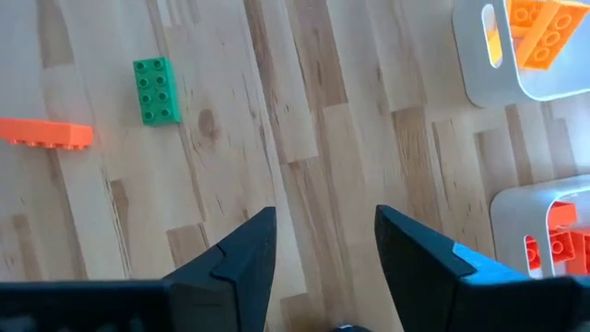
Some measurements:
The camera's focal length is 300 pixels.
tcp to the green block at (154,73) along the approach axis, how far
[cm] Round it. 21 cm
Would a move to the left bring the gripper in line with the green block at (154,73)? yes
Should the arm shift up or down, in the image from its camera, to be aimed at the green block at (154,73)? up
